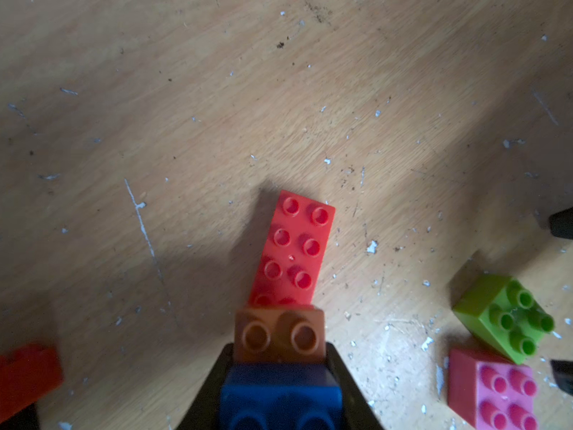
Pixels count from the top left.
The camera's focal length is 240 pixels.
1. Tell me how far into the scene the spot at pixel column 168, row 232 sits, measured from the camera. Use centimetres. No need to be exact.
14 centimetres
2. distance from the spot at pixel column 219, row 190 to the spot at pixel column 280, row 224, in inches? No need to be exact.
2 inches
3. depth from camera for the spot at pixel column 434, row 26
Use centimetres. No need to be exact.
18 centimetres
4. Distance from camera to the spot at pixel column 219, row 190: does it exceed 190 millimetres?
no
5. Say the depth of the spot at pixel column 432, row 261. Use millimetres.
156 millimetres
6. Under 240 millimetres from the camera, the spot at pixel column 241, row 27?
yes
